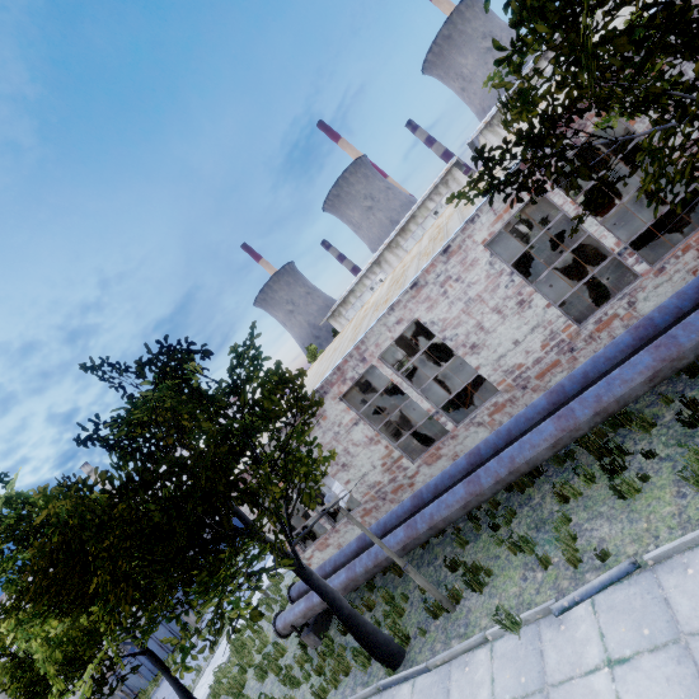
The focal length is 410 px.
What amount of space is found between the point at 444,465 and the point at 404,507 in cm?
238

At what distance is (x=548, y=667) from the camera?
6.17 meters

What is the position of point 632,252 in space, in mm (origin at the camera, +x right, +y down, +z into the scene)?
(6419, -2229, 9325)

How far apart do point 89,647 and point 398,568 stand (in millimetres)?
7236

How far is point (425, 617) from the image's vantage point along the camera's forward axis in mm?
9263

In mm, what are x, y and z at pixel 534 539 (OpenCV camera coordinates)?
(3583, 3675, 8195)

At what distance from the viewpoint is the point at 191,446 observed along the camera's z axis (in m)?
9.75

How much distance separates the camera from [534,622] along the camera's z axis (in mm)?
6892

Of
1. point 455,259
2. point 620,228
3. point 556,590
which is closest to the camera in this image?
point 556,590

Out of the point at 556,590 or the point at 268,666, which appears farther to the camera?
the point at 268,666

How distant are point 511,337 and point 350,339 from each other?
16.9ft

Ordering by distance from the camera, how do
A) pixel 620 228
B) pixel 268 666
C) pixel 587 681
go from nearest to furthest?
1. pixel 587 681
2. pixel 620 228
3. pixel 268 666

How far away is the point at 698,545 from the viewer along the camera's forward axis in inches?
222

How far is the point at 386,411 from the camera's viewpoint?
1618cm

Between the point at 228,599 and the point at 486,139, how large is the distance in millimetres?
30937

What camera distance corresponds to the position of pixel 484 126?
2803cm

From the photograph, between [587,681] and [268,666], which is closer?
[587,681]

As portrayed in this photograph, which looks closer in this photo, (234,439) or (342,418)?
(342,418)

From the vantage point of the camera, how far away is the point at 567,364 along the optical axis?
10.6m

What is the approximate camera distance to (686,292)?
293 inches

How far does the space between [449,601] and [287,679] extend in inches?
252

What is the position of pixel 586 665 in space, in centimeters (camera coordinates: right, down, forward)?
(317, 422, 576)

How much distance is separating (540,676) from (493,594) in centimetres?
190
